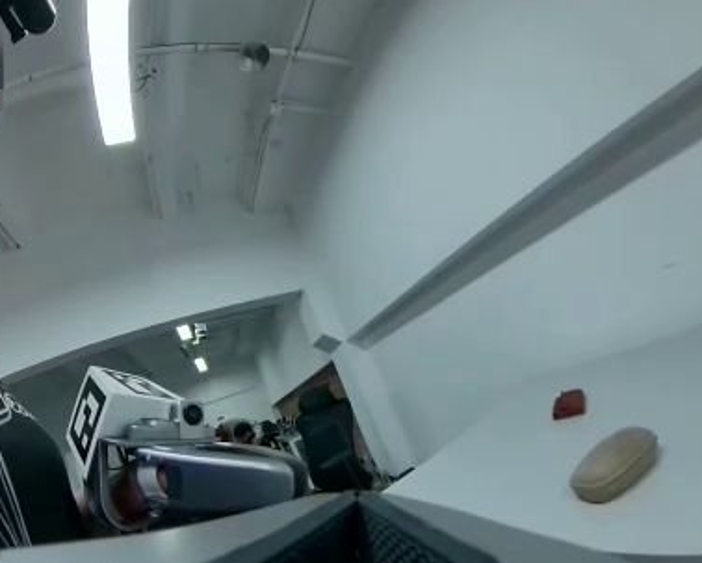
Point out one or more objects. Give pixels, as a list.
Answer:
- case (615, 467)

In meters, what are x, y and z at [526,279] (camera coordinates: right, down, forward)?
(0.779, -0.037, 1.144)

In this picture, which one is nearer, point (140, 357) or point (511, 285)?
point (511, 285)

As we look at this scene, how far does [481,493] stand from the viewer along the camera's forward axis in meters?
0.400

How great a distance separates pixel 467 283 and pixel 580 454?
112.0cm

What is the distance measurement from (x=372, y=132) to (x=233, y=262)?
1537 mm

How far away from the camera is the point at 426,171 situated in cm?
138.6

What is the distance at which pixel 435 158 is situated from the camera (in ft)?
4.347

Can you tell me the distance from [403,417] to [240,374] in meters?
3.664

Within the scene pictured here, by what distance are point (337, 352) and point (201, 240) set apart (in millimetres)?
1584

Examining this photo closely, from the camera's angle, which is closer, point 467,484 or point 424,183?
point 467,484

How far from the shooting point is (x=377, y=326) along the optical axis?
7.136ft

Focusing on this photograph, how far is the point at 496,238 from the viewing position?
124.1cm

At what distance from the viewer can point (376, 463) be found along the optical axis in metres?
2.277

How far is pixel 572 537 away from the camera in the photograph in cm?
19.3

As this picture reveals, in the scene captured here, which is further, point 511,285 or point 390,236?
point 390,236

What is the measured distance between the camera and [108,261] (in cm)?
201.2

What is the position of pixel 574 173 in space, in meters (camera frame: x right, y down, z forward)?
(0.832, -0.453, 0.905)
